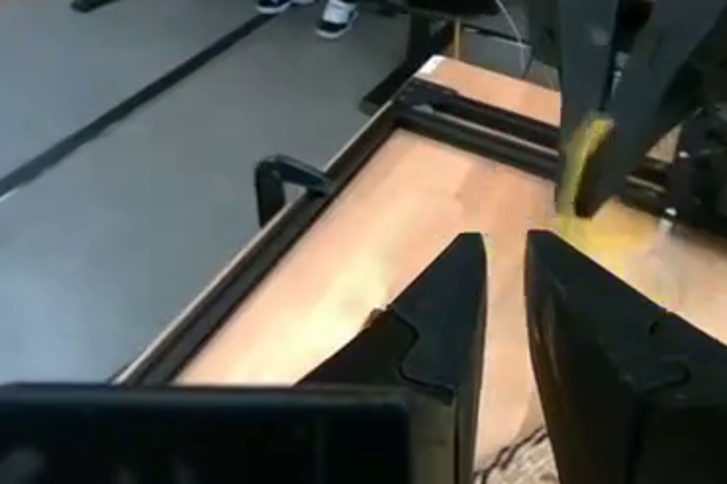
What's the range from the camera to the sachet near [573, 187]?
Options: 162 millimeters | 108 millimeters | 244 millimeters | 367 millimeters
162 millimeters
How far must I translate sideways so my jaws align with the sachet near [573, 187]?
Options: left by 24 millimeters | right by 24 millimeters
right by 24 millimeters
